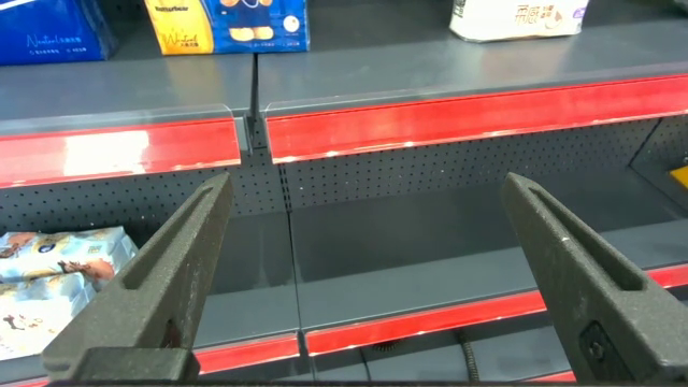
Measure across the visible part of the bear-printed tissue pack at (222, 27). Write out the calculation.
Real size ≈ 15.7 cm
Edge pixels: (154, 27), (306, 27)
Apparent size = 306 − 154 = 152 px
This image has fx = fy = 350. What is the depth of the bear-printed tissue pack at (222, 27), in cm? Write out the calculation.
Distance = focal length × real size / apparent size = 350 × 15.7 / 152 = 36.2 cm
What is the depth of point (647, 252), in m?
0.70
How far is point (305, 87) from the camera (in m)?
0.32
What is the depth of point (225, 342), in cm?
56.9
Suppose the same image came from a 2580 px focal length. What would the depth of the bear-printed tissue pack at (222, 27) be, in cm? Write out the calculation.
Distance = focal length × real size / apparent size = 2580 × 15.7 / 152 = 266.5 cm
